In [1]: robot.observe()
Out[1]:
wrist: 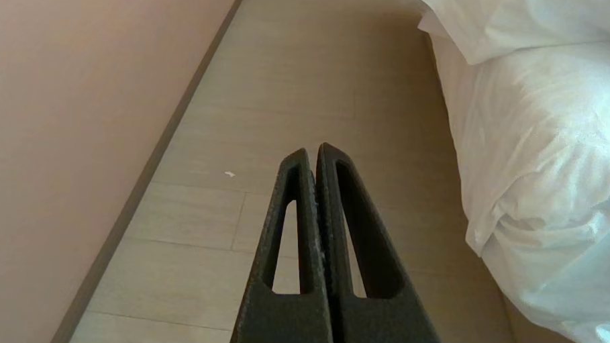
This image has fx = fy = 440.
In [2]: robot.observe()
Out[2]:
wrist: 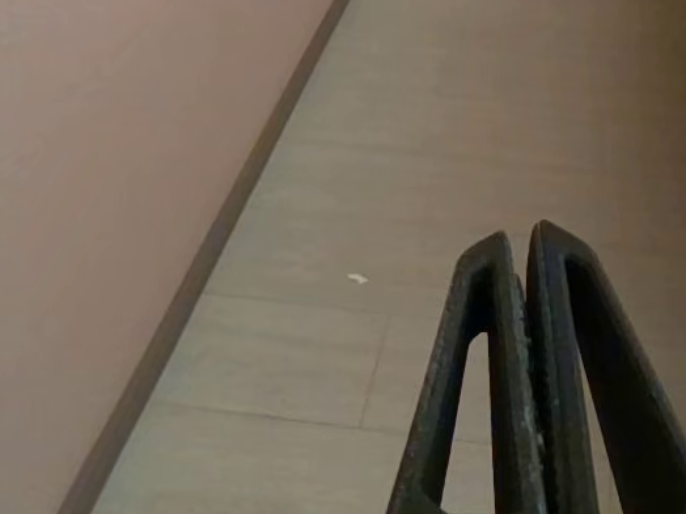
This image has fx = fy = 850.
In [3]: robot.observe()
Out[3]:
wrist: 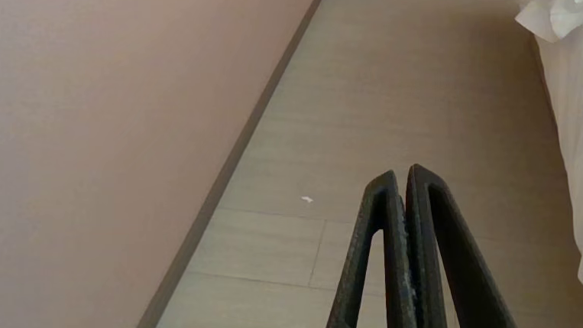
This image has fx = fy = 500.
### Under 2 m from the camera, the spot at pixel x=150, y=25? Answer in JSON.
{"result": true}

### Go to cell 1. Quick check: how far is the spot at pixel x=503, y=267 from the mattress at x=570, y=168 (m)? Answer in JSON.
{"result_m": 0.168}

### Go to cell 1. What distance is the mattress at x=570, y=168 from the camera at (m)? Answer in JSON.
{"result_m": 0.470}

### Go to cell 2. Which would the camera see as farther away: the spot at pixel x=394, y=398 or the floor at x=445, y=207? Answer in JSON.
{"result": "floor at x=445, y=207"}

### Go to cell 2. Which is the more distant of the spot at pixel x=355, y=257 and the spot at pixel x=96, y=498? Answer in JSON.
{"result": "spot at pixel x=355, y=257"}

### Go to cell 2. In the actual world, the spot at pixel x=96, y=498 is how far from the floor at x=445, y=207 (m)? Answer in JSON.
{"result_m": 0.623}

